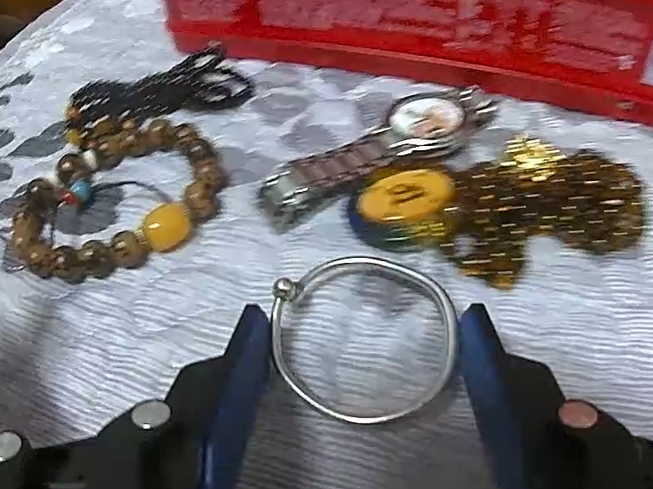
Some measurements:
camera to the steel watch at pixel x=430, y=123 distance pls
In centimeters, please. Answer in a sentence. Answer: The steel watch at pixel x=430, y=123 has a depth from the camera of 17.6 cm.
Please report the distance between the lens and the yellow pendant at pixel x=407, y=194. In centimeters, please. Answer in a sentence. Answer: Relative to the camera, the yellow pendant at pixel x=407, y=194 sits at a depth of 15.6 cm.
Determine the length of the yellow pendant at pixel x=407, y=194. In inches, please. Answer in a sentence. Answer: The overall length of the yellow pendant at pixel x=407, y=194 works out to 1.1 in.
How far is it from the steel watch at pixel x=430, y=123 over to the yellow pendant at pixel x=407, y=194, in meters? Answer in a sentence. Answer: The distance separating the steel watch at pixel x=430, y=123 and the yellow pendant at pixel x=407, y=194 is roughly 0.034 m.
